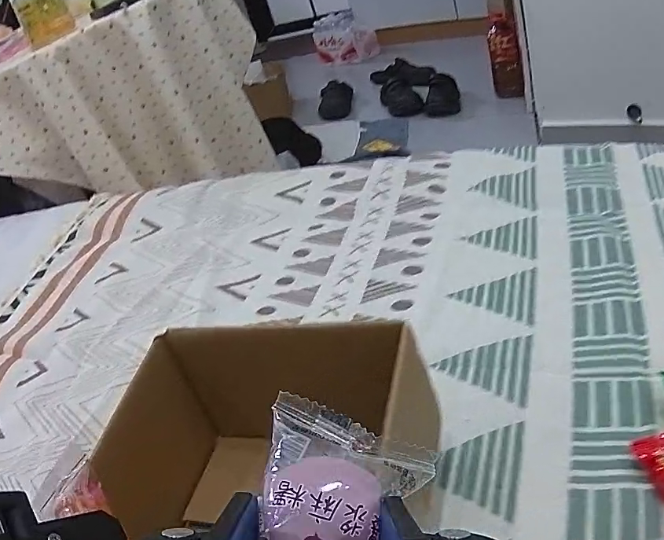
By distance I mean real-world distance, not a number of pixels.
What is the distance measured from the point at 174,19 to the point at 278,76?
1246 millimetres

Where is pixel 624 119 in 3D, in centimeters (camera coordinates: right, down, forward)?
(78.9, -43.5, 142.9)

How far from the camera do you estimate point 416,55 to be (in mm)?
2382

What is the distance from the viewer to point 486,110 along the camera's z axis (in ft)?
5.87

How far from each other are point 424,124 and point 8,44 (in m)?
1.23

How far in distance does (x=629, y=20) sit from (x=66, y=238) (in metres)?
1.36

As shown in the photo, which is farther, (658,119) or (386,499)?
(658,119)

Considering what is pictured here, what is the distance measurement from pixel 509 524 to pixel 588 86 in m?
1.44

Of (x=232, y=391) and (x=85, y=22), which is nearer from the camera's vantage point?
(x=232, y=391)

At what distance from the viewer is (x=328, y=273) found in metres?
0.53

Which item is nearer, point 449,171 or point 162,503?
point 162,503

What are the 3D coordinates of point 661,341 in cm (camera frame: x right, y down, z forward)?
(22.5, 4.1, 35.4)

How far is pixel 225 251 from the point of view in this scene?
60.8 centimetres

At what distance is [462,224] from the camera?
534mm

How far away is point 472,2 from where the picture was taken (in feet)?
7.89

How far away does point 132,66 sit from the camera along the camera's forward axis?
0.84 meters

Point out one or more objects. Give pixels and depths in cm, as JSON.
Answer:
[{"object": "purple snack packet", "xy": [323, 525], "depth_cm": 11.6}]

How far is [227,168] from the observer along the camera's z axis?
1.00 metres
